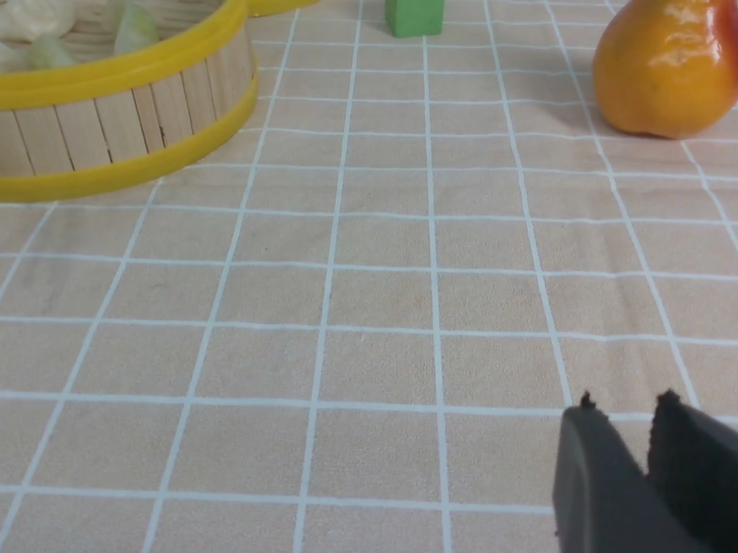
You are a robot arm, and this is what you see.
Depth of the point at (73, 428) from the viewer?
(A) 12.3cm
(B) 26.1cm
(B) 26.1cm
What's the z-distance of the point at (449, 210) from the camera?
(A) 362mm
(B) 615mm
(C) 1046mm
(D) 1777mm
(A) 362mm
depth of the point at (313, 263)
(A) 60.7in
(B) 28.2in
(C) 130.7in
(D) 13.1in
(D) 13.1in
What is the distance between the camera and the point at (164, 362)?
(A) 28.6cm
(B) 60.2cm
(A) 28.6cm
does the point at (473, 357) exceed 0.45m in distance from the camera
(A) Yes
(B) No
(B) No
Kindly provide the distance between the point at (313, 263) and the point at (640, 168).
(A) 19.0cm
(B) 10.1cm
(A) 19.0cm
